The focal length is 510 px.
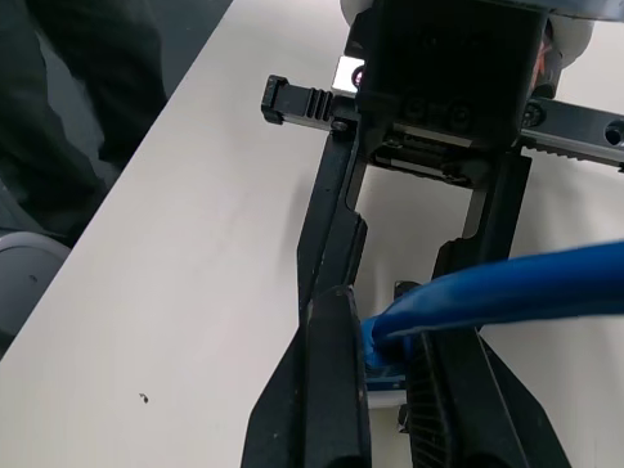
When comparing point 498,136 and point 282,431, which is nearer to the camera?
point 282,431

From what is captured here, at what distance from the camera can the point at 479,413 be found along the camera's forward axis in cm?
6.1

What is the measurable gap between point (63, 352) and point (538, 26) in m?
0.152

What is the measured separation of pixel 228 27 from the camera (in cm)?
25.5

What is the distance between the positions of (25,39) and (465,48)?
27.14 inches

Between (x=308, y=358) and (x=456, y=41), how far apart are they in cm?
7.4

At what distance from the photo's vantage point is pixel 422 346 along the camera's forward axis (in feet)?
0.241

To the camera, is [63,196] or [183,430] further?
[63,196]

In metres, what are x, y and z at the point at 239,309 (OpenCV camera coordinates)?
(-0.022, 0.024, 0.159)

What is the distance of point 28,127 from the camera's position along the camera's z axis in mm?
711

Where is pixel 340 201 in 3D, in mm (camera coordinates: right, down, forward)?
(7, -8, 124)

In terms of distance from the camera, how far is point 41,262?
0.330 meters

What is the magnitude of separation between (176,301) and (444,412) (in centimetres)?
11.5

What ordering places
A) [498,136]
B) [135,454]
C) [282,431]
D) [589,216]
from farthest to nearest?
[589,216] → [135,454] → [498,136] → [282,431]

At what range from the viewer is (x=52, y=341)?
6.04 inches

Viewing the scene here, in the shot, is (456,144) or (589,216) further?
(589,216)

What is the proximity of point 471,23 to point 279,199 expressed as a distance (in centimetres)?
9.7

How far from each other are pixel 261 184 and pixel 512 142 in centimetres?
10.2

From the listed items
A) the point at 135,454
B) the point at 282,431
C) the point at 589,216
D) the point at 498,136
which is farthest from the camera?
the point at 589,216

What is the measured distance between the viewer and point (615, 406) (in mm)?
136

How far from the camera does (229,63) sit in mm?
236

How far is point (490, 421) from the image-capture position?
61mm

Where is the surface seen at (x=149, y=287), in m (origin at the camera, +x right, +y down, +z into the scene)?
(-0.052, 0.018, 0.165)
